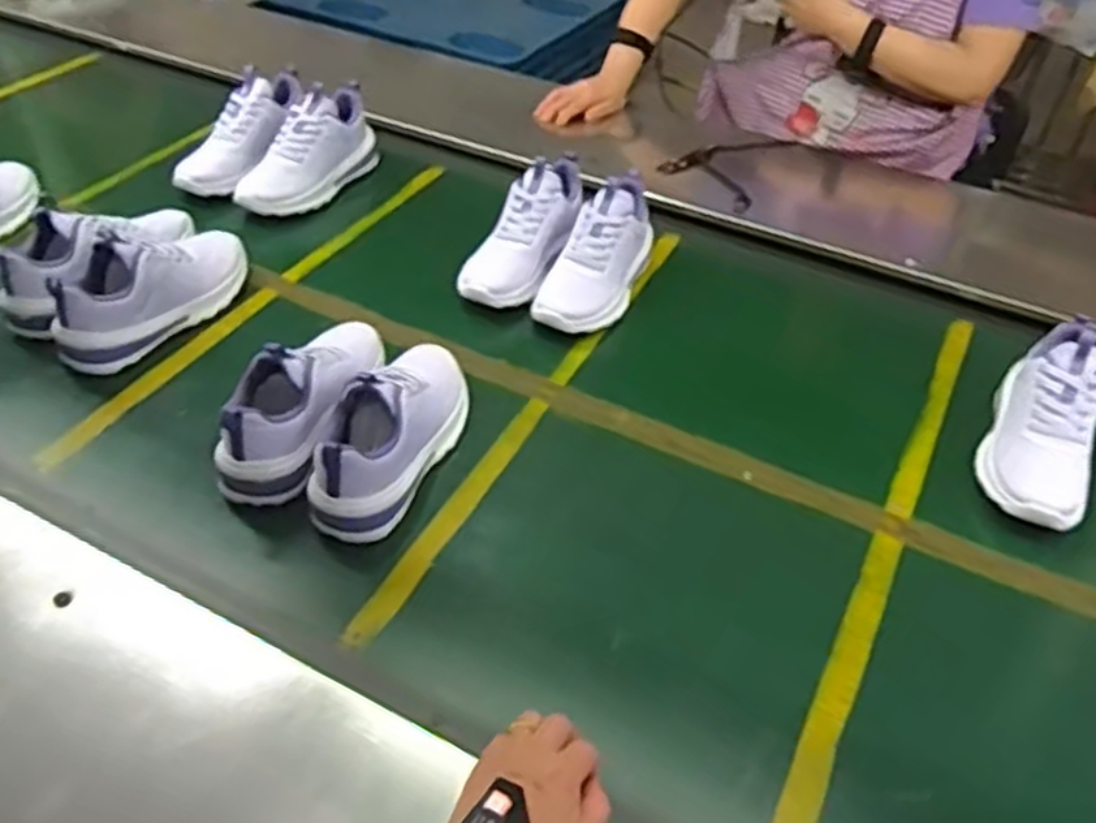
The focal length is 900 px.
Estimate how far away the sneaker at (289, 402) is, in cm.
83.4
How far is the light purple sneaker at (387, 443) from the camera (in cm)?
81.6
